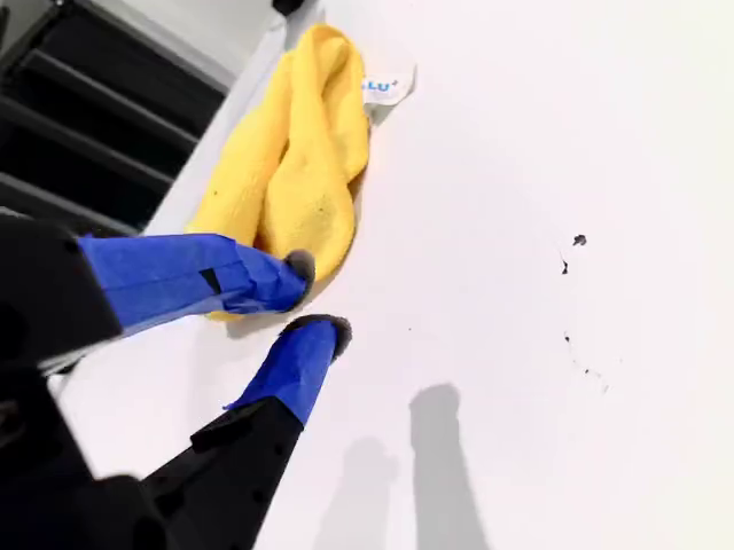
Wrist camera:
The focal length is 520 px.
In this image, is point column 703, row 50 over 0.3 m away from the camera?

No.

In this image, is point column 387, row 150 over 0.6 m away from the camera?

No.

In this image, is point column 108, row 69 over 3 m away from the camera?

No.

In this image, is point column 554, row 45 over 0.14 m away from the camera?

Yes.

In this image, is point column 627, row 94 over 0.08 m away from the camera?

Yes.

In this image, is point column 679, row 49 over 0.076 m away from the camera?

Yes.

